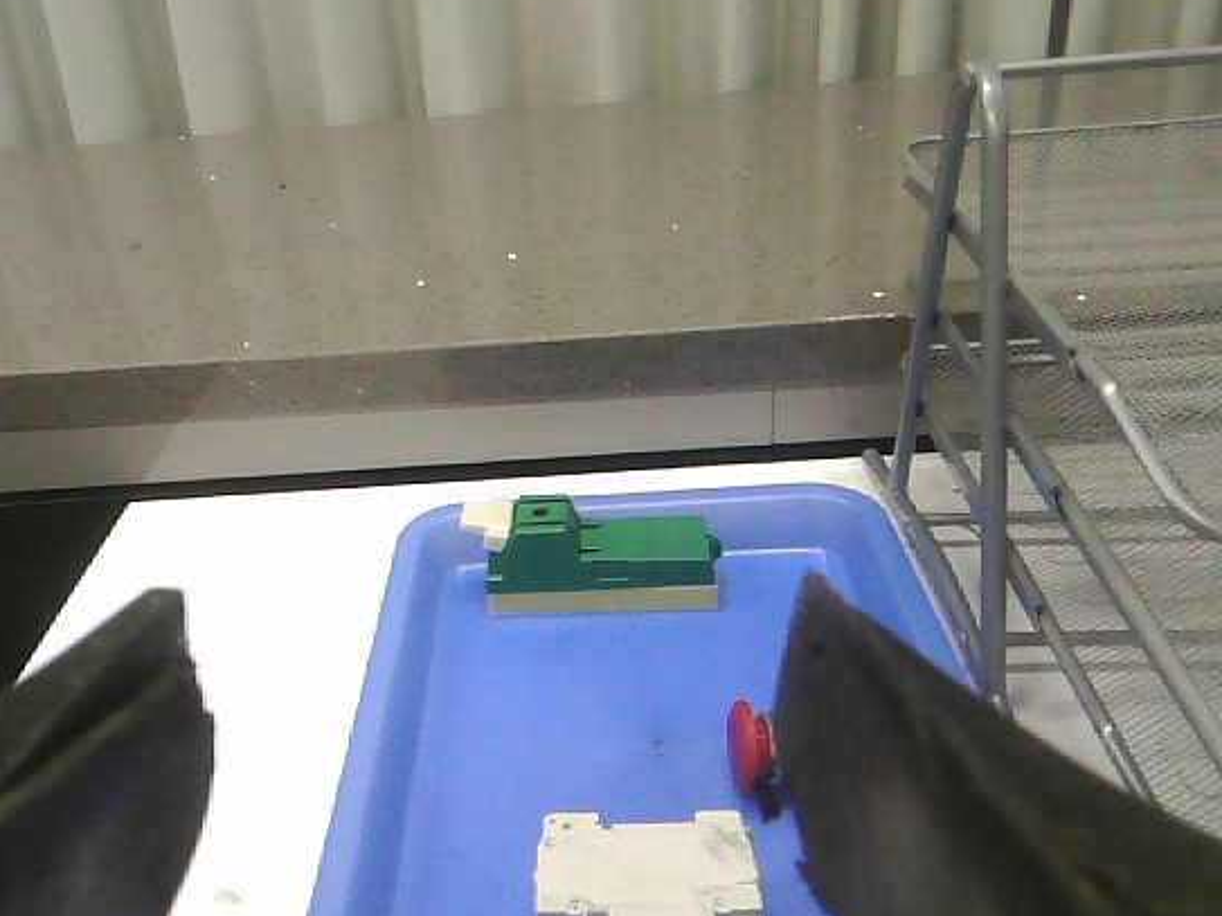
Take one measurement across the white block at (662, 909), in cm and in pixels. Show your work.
Actual size ~ 7.5 cm
Endpoints: (536, 911), (761, 908)
Size in the image = sqrt((761 - 536)**2 + (911 - 908)**2) = 225 px
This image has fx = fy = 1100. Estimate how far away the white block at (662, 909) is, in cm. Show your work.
Distance = focal length * actual size / size in the image = 1100 * 7.5 / 225 = 36.7 cm
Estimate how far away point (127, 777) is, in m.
0.089
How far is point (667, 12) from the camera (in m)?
1.204
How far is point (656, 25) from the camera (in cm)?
121.0
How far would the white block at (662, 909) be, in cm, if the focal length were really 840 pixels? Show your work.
Distance = focal length * actual size / size in the image = 840 * 7.5 / 225 = 28.0 cm
